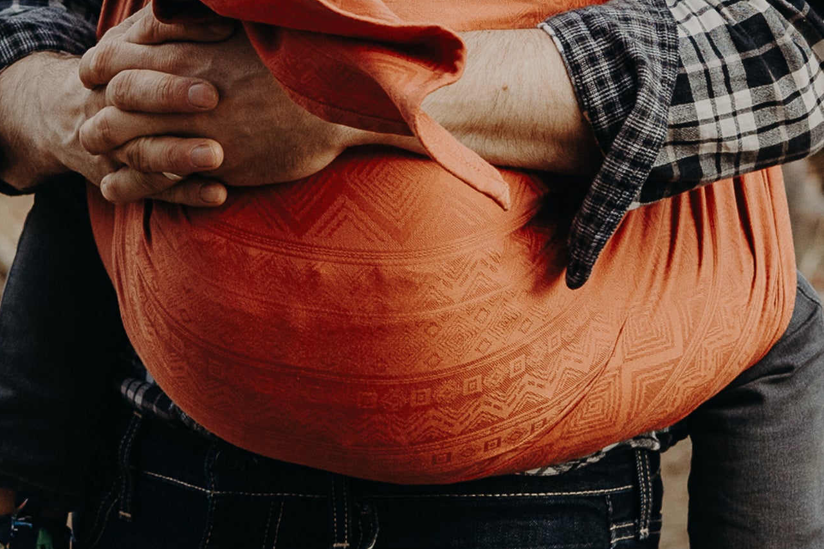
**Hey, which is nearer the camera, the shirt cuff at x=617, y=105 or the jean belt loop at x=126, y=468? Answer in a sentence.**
Depth-wise, of the shirt cuff at x=617, y=105 and the jean belt loop at x=126, y=468, the nearer is the shirt cuff.

